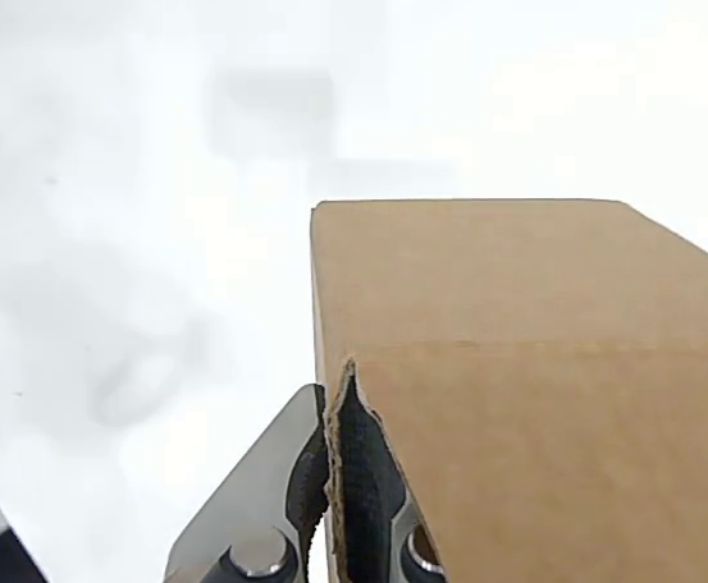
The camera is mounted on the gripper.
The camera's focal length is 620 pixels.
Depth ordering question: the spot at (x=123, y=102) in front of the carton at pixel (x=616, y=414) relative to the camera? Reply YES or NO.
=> NO.
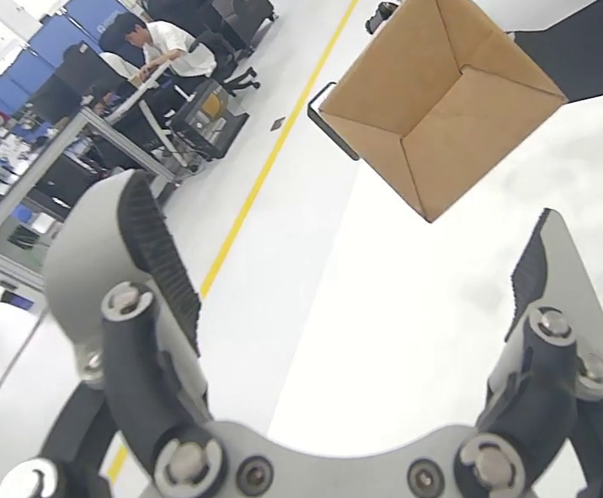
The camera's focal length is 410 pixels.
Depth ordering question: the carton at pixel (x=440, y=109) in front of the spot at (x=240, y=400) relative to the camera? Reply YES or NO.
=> YES.
